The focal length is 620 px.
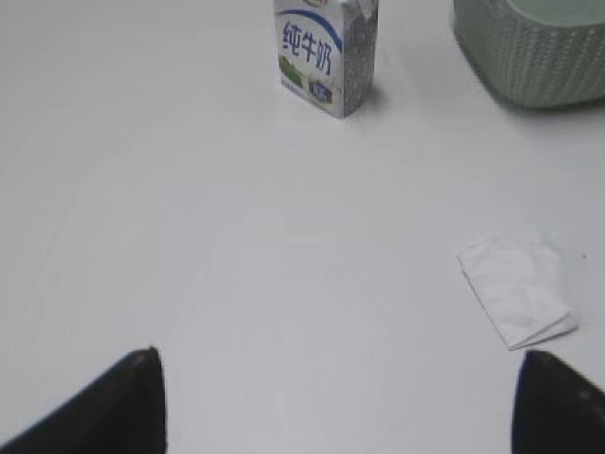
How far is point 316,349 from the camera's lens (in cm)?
36.9

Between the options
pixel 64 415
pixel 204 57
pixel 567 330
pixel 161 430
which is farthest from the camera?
pixel 204 57

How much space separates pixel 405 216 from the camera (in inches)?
16.36

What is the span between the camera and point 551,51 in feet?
1.292

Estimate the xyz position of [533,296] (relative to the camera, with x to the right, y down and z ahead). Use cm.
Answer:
(14.1, 4.2, 37.7)

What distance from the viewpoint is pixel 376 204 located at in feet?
1.383

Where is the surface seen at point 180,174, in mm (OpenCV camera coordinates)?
(-86, -37, 443)

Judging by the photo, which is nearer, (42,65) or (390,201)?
(390,201)

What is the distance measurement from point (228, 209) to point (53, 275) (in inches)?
4.63

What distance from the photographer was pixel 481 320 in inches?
14.70

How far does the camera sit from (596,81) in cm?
42.4

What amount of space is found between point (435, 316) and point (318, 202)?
0.364ft

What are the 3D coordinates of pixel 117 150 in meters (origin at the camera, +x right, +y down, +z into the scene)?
(-0.133, -0.055, 0.456)

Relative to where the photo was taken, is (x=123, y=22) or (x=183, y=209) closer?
(x=183, y=209)

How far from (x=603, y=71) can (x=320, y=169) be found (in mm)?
200

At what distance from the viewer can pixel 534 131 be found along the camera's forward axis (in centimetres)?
44.9

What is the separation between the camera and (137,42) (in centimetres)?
51.6

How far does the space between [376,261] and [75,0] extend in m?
0.355

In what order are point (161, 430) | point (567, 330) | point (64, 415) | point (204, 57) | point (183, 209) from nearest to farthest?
point (64, 415)
point (161, 430)
point (567, 330)
point (183, 209)
point (204, 57)

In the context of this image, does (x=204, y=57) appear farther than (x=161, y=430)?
Yes

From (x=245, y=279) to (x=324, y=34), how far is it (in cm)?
16.8

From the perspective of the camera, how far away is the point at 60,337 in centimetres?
38.1

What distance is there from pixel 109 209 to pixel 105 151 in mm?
52
